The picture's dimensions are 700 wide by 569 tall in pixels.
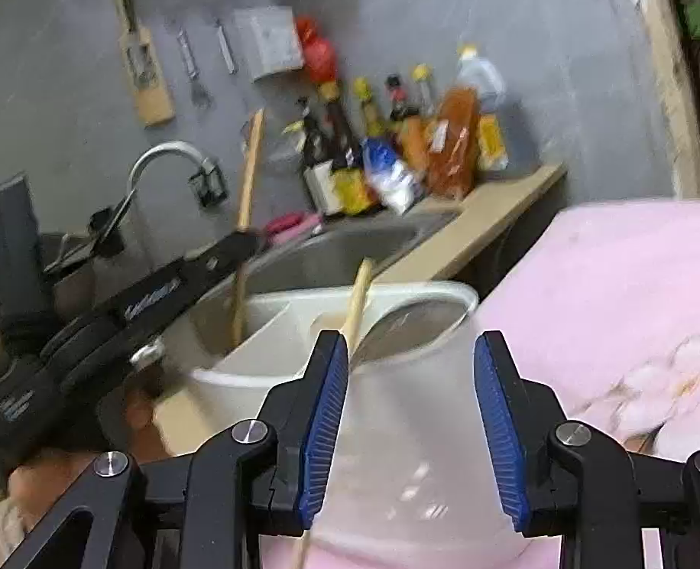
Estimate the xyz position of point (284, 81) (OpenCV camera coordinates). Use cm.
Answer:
(-15.8, -45.6, 99.7)

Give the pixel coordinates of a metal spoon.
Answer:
(409, 323)

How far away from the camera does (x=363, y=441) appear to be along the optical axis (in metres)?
0.17

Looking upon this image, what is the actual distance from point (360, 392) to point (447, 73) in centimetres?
84.6

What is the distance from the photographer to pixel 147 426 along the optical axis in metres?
0.20

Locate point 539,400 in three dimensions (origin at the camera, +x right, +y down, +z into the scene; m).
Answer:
(0.038, 0.025, 0.089)

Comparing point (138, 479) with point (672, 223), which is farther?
point (672, 223)

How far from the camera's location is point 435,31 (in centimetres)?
82.0

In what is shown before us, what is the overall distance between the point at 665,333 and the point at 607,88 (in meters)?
0.57

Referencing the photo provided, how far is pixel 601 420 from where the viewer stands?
23.4cm

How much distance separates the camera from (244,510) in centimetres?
6.7

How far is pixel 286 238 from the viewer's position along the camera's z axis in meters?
0.94

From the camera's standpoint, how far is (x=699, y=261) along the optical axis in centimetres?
31.1

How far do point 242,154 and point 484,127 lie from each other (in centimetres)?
49.5

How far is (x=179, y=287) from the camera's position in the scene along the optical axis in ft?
0.65

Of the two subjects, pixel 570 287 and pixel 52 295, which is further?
pixel 570 287

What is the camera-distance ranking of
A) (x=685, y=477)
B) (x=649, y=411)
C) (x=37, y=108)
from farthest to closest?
1. (x=37, y=108)
2. (x=649, y=411)
3. (x=685, y=477)

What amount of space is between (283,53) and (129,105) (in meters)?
0.35
